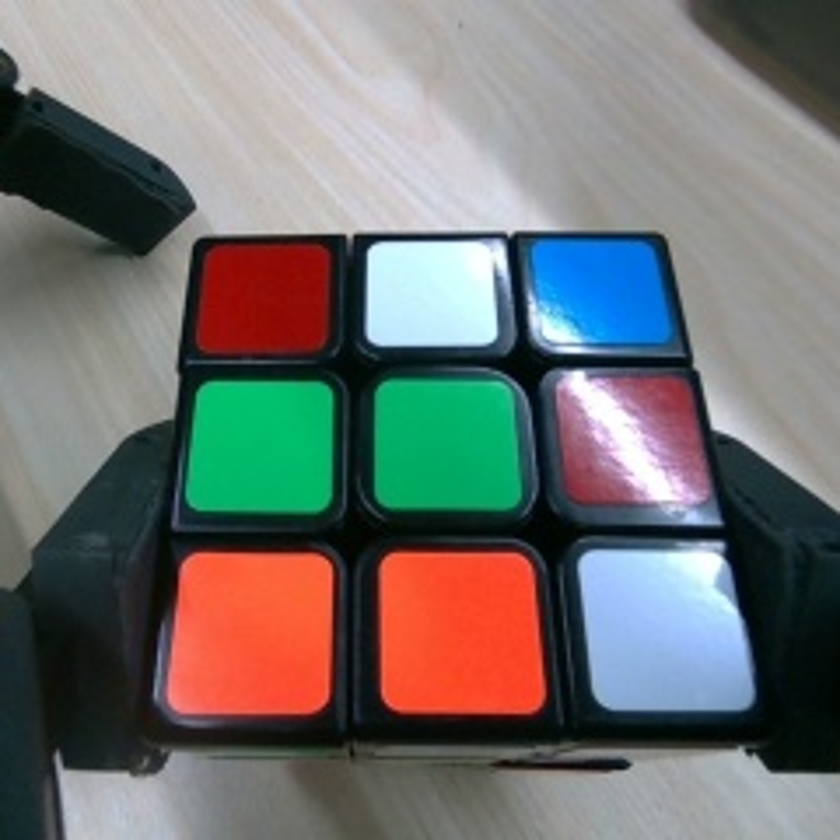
### Judging by the image, how wide do you think the scrambled colour cube located at 442,481 is?
2.0 inches

